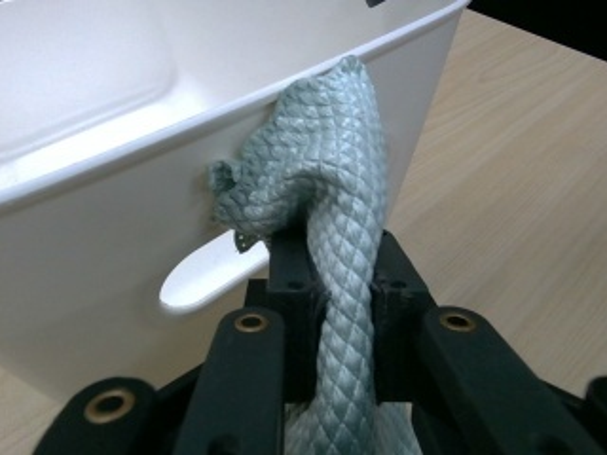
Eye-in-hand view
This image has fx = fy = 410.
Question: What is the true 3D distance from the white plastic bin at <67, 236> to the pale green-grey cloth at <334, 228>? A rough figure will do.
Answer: roughly 5 centimeters

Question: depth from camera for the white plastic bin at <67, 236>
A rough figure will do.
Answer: roughly 8 centimeters

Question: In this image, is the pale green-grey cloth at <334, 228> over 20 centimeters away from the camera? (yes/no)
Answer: no

